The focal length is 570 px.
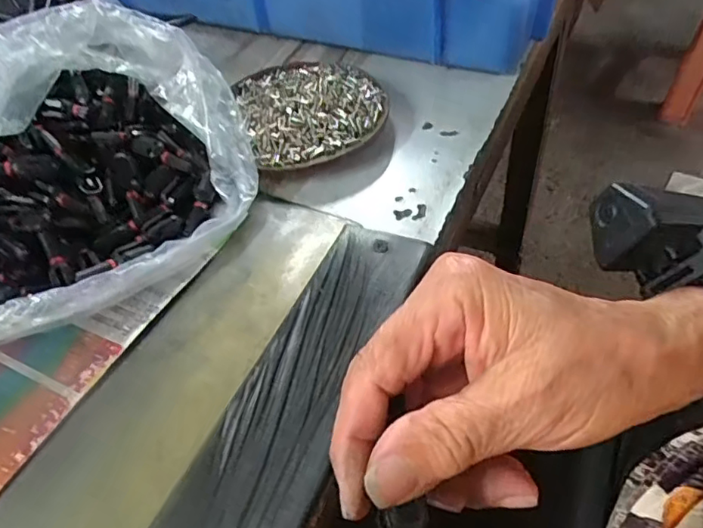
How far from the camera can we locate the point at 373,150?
13.76 inches

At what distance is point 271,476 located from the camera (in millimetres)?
216

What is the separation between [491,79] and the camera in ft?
1.30

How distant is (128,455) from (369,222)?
166 mm

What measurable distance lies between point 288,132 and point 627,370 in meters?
0.24

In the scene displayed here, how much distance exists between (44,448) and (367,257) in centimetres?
16.4

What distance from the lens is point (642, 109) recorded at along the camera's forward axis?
1454 millimetres

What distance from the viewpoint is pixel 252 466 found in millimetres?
219

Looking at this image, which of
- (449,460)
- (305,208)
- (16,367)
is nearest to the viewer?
(449,460)

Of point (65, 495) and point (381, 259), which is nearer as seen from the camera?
point (65, 495)

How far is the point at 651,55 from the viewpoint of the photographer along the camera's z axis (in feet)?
5.37

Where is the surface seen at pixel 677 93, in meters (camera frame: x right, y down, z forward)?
(0.766, -0.401, 1.340)

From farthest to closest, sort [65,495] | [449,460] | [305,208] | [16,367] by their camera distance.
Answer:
[305,208], [16,367], [65,495], [449,460]

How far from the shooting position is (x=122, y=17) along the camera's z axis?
30.9cm

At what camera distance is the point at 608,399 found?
16.9 centimetres

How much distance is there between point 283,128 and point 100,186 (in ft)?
0.37

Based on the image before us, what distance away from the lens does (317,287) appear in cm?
27.2

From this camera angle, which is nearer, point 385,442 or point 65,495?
point 385,442

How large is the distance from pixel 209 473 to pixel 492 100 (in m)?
0.29

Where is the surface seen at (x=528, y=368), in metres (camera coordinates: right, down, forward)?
(0.052, 0.031, 0.169)

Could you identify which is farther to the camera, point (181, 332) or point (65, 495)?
point (181, 332)

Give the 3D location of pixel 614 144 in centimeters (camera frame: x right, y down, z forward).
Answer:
(61.5, -28.1, 133.6)

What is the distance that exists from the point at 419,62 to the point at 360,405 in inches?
12.31
